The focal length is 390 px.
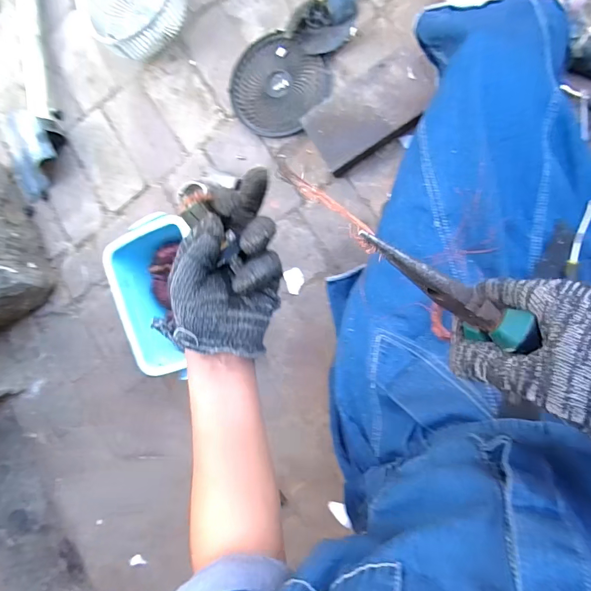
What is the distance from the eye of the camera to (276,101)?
2.567 feet

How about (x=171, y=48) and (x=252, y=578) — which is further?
(x=171, y=48)

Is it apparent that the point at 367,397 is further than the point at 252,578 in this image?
Yes

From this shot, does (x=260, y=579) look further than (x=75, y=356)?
No

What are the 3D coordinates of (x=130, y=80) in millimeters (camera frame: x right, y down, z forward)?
(-367, -477, 869)

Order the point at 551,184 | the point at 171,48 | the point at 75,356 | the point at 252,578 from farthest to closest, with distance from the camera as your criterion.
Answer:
1. the point at 75,356
2. the point at 171,48
3. the point at 551,184
4. the point at 252,578

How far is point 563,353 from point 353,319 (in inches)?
10.98

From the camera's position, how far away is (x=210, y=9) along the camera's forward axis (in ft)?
2.683

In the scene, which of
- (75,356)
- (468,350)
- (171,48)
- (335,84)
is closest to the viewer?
(468,350)

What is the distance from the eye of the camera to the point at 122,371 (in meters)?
0.947

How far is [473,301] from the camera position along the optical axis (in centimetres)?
20.7

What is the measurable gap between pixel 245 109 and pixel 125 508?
0.972m

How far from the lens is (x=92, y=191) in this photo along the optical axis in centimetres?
92.7

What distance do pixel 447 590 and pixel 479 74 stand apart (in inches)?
15.97

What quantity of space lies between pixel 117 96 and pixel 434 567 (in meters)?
1.019

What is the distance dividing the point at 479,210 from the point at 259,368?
1.855ft

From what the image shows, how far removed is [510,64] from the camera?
1.221ft

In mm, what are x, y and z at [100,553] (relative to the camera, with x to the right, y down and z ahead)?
(-487, 646, 978)

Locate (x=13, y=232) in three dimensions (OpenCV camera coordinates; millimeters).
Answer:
(-635, -142, 881)

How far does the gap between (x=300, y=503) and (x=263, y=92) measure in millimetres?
839

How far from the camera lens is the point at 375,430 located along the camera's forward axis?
1.384 ft

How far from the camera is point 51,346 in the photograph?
0.983 meters

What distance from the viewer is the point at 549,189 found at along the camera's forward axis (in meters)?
0.384
